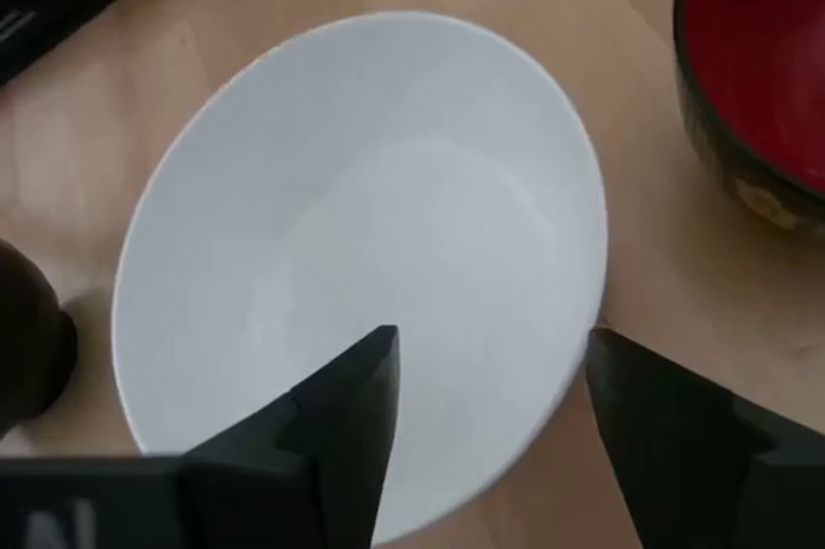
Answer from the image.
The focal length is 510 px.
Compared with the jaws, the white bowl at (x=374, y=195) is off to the left.
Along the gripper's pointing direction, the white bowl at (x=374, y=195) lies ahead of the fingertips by 0.118 metres.
